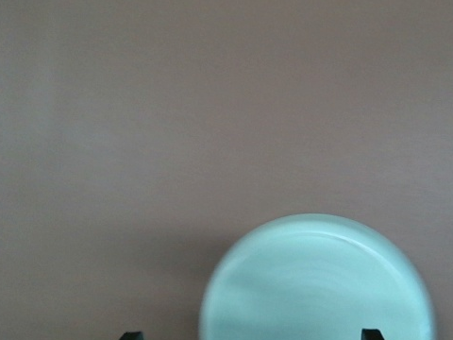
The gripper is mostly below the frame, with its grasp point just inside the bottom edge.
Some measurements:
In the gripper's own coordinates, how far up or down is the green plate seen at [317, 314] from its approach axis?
down 35 mm
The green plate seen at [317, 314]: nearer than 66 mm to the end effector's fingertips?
no
